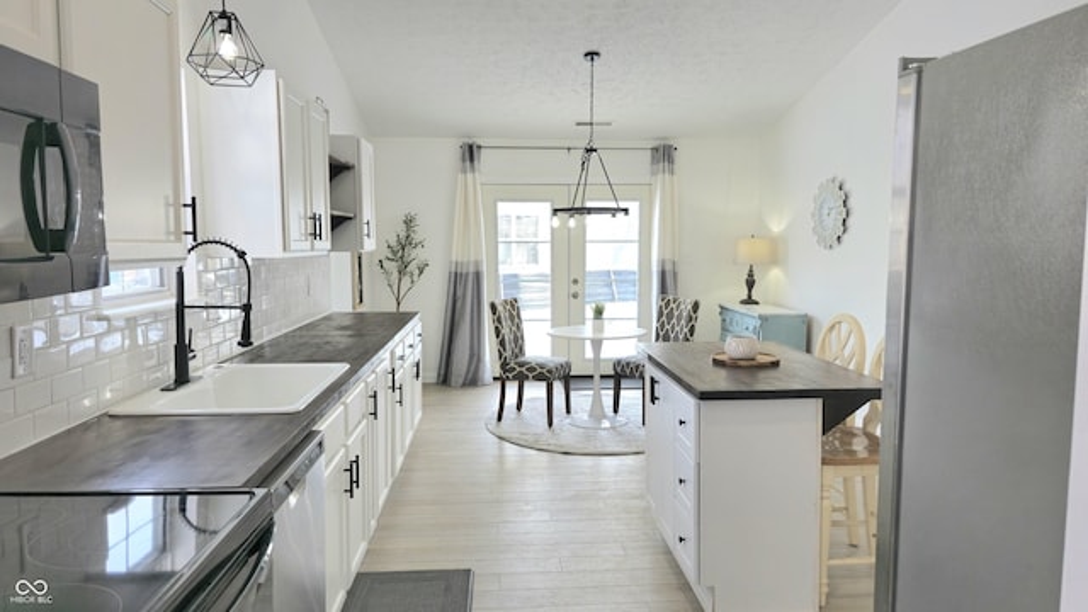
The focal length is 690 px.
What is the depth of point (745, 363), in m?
2.979
